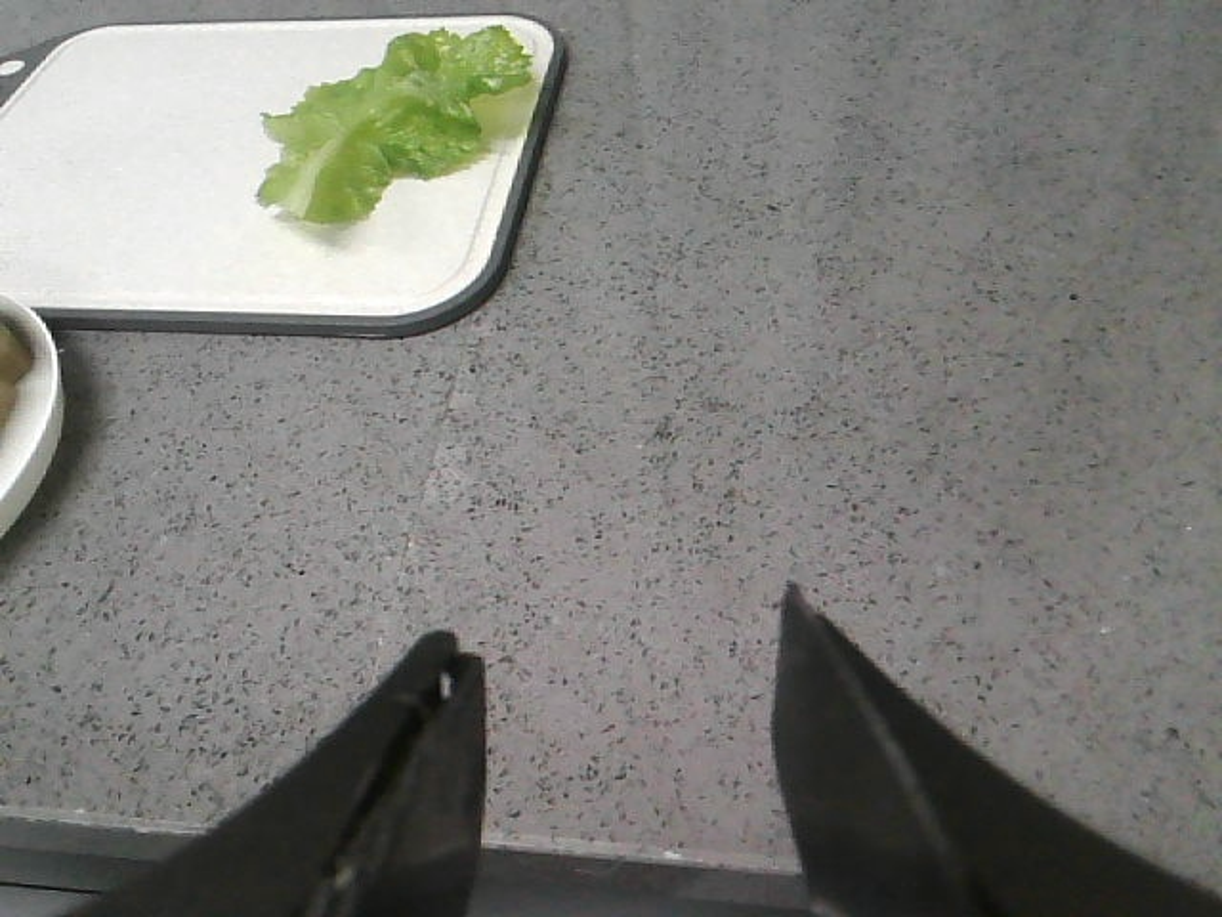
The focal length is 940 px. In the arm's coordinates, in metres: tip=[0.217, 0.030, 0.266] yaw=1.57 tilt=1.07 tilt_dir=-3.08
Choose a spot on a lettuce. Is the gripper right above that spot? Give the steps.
Lettuce: pixel (394, 119)
Going straight down, the gripper lands: below the image
Gap right in the image ≈ -0.118 m
Gap up in the image ≈ 0.352 m
Image right, in the arm's axes = (cos(yaw), sin(yaw)) = (cos(1.57), sin(1.57)) = (0.001, 1.000)
Image up, in the arm's axes = (-sin(yaw), cos(yaw)) = (-1.000, 0.001)
Move = gap right * image right + gap up * image up = -0.118 * (0.001, 1.000) + 0.352 * (-1.000, 0.001) = (-0.352, -0.118) m
Target = tip + move = (0.217, 0.030) + (-0.352, -0.118) = (-0.135, -0.088) m
Distance to move = sqrt((-0.352)^2 + (-0.118)^2) = 0.371 m
Lined up (within 0.02 m)? 0.371 >= 0.02, so no
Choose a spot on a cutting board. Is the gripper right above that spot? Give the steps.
Cutting board: pixel (153, 172)
Going straight down, the gripper lands: below the image
Gap right in the image ≈ -0.243 m
Gap up in the image ≈ 0.351 m
Image right, in the arm's axes = (cos(yaw), sin(yaw)) = (cos(1.57), sin(1.57)) = (0.001, 1.000)
Image up, in the arm's axes = (-sin(yaw), cos(yaw)) = (-1.000, 0.001)
Move = gap right * image right + gap up * image up = -0.243 * (0.001, 1.000) + 0.351 * (-1.000, 0.001) = (-0.351, -0.243) m
Target = tip + move = (0.217, 0.030) + (-0.351, -0.243) = (-0.134, -0.213) m
Distance to move = sqrt((-0.351)^2 + (-0.243)^2) = 0.427 m
Lined up (within 0.02 m)? 0.427 >= 0.02, so no
